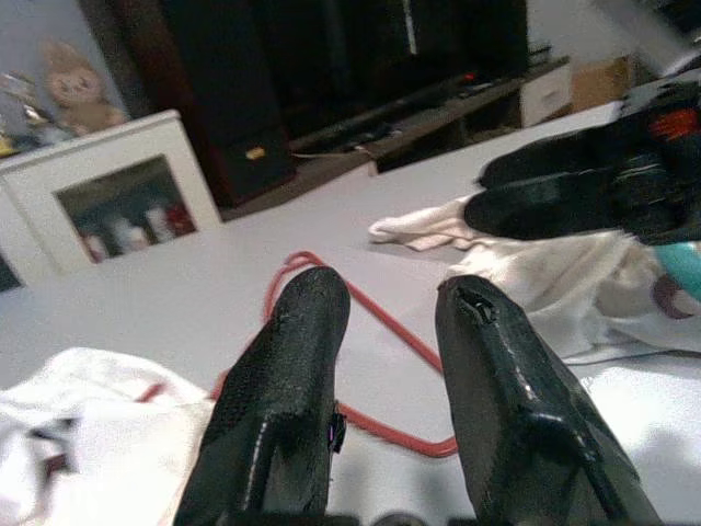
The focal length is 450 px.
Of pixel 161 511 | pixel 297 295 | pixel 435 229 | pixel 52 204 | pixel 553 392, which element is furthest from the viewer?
pixel 52 204

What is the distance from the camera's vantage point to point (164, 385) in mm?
332

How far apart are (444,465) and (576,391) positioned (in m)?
0.162

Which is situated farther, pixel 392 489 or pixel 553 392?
pixel 392 489

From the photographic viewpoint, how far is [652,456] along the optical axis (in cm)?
18.3

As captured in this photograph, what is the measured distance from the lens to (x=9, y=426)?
0.267 m

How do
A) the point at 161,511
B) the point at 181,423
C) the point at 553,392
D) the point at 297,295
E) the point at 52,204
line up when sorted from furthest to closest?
the point at 52,204
the point at 181,423
the point at 161,511
the point at 297,295
the point at 553,392

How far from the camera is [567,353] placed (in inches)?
9.87

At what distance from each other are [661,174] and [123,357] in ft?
1.320

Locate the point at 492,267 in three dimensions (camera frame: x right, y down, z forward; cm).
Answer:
(9.2, 0.3, 29.5)

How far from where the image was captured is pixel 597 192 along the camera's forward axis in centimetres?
16.9

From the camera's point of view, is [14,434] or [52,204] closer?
[14,434]

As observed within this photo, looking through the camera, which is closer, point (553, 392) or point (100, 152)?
point (553, 392)

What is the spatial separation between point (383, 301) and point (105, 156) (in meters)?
0.908

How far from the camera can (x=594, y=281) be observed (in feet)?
0.842

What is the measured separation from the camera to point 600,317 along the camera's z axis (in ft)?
0.823

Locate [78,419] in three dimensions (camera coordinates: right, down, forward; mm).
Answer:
(-171, 97, 274)

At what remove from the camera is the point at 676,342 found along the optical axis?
0.231 meters

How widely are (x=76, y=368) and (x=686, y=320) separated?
0.428 meters

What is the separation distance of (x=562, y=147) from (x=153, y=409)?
285 mm

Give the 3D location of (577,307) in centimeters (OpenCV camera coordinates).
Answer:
(13.0, 2.5, 25.8)

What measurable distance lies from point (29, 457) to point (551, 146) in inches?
12.74

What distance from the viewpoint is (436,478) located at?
0.663 feet
